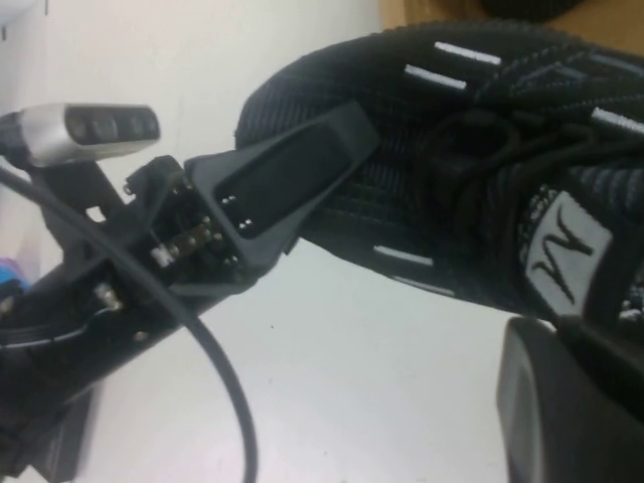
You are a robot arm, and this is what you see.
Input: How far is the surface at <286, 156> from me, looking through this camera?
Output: The picture puts the surface at <286, 156> at a depth of 239 mm.
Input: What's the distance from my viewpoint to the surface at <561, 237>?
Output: The range from the camera to the surface at <561, 237> is 179 mm.
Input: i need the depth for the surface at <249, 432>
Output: Seen from the camera, the surface at <249, 432> lies at a depth of 577 mm.
